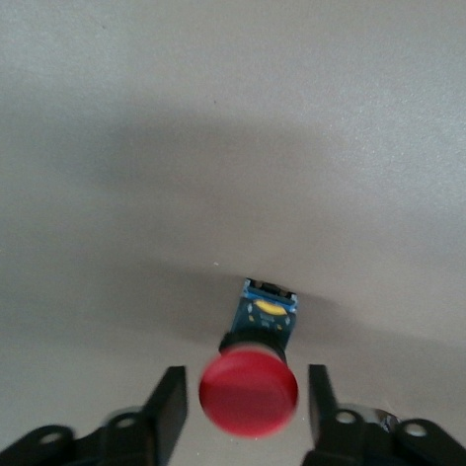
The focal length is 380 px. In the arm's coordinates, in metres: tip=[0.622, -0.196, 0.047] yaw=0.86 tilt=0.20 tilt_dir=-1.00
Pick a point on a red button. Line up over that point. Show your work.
Red button: pixel (247, 392)
Going straight down, the gripper lands at: (247, 385)
Offset right in the picture ≈ 0.003 m
Offset up in the picture ≈ 0.012 m
Picture right, in the arm's axes = (cos(yaw), sin(yaw)) = (cos(0.86), sin(0.86)) = (0.652, 0.758)
Picture up, in the arm's axes = (-sin(yaw), cos(yaw)) = (-0.758, 0.652)
Move = offset right × picture right + offset up × picture up = 0.003 × (0.652, 0.758) + 0.012 × (-0.758, 0.652) = (-0.007, 0.010) m
New position = tip + move = (0.622, -0.196) + (-0.007, 0.010) = (0.615, -0.186) m
Length of the move = √((-0.007)² + 0.010²) = 0.012 m
Already lined up (within 0.02 m)? 0.012 < 0.02, so yes
